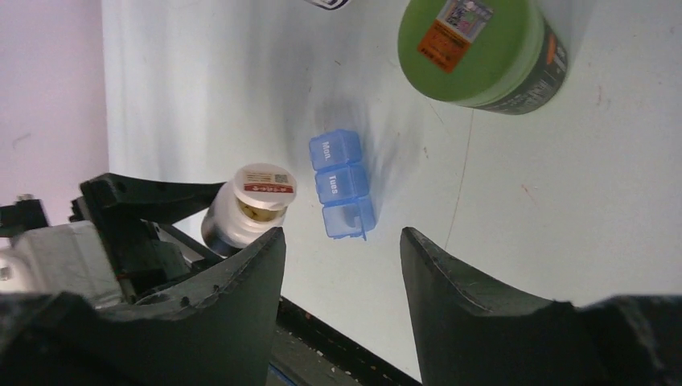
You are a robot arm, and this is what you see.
Query: left/right distance from the fingertips to the bottle near 254,197
Tell me briefly.
Result: Best guess: 5.4 centimetres left.
